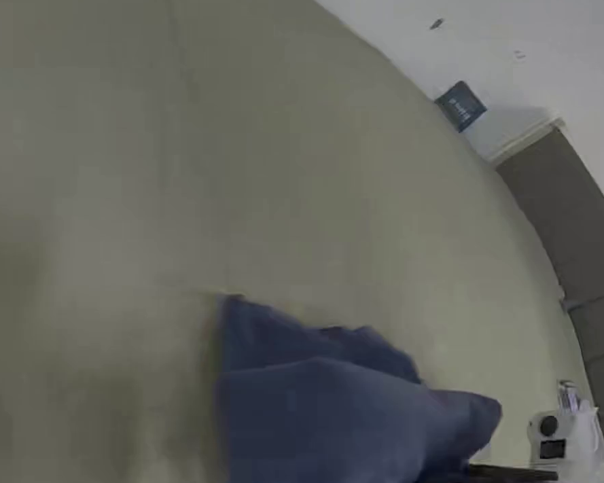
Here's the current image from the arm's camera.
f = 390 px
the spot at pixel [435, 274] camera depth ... 41 cm
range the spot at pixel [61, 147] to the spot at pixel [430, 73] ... 120 cm
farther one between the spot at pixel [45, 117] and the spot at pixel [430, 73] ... the spot at pixel [430, 73]
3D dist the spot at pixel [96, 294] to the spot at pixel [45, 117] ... 11 cm
